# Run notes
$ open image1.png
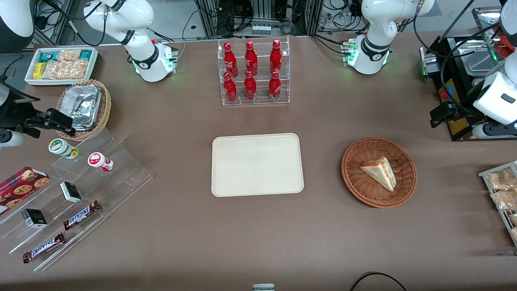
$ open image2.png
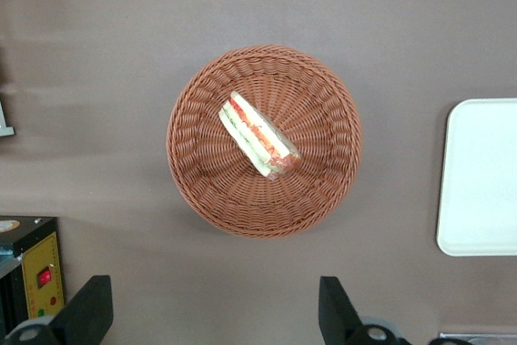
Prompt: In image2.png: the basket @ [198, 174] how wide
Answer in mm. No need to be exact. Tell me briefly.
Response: The true width of the basket @ [198, 174] is 290 mm.

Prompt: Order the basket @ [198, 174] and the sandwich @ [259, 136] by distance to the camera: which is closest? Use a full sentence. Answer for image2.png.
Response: In the comparison between the basket @ [198, 174] and the sandwich @ [259, 136], the closer to the camera is the sandwich.

